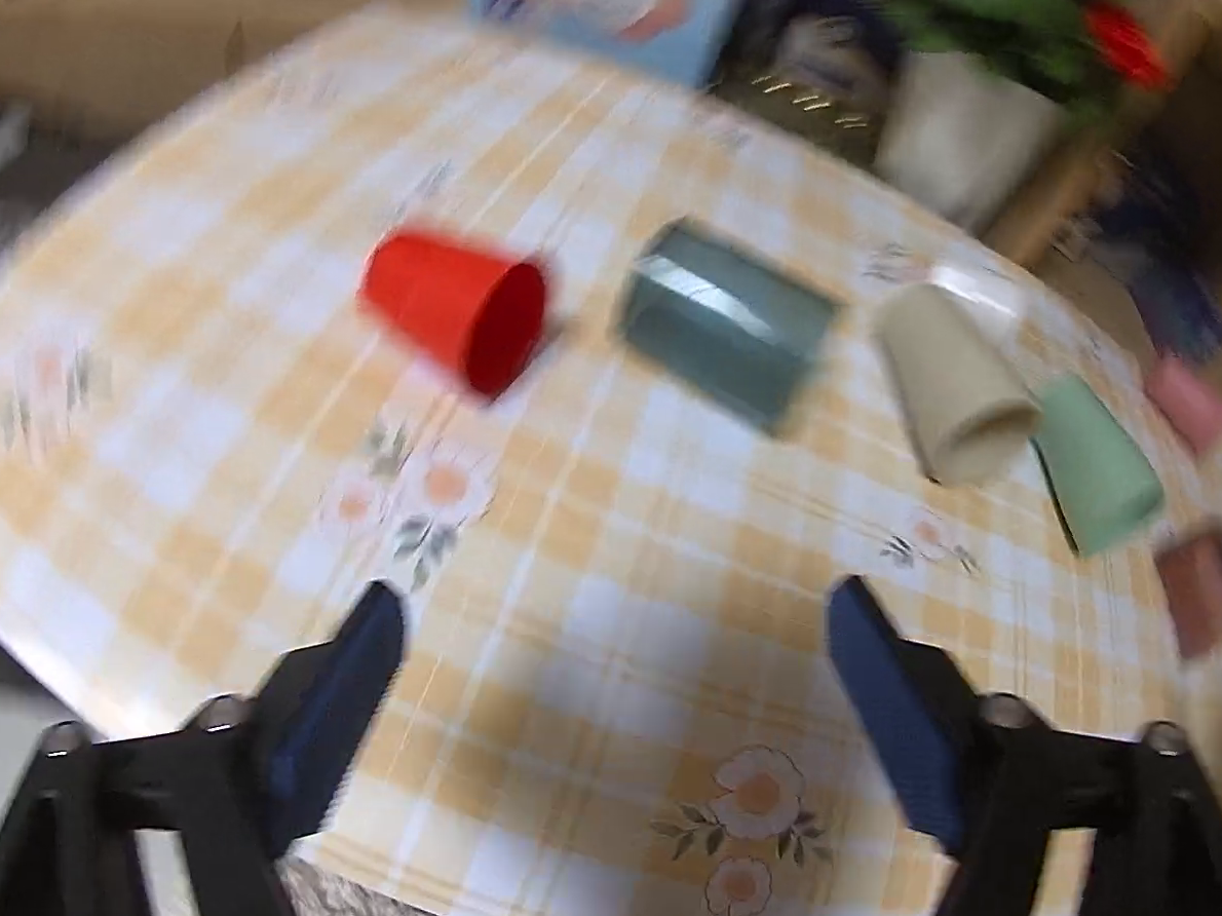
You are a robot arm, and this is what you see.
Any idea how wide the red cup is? My estimate is 51 millimeters.
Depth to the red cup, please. Roughly 234 millimeters.
